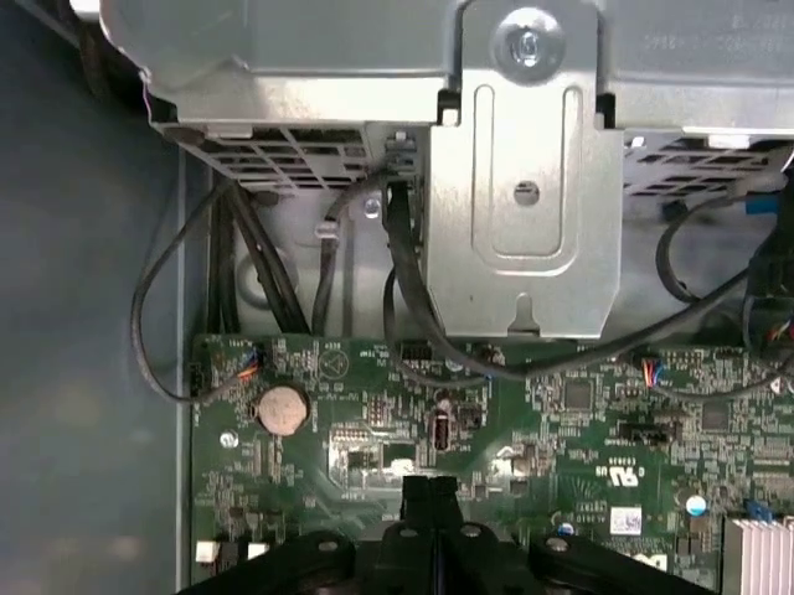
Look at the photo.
If the camera's view of one object were obstructed by the other after lining them up, which would be doing the obstructing, the round coin battery at (281, 408) or the silver drive cage?
the silver drive cage
Picture a shutter sliding up over the image from the bottom. Which gets covered first: the round coin battery at (281, 408) or the silver drive cage?
the round coin battery
Would a right-to-left scan of this photo reach the round coin battery at (281, 408) before the silver drive cage?
no
If air were blown at the silver drive cage from the photo's middle outward, which way would the silver drive cage be pushed, left or right?
right
With y measured upward from the image's bottom edge, is the y of the round coin battery at (281, 408) less than the y of the silver drive cage?
yes
To bring the camera into contact with one of the silver drive cage or the round coin battery at (281, 408), which needs more travel?
the round coin battery
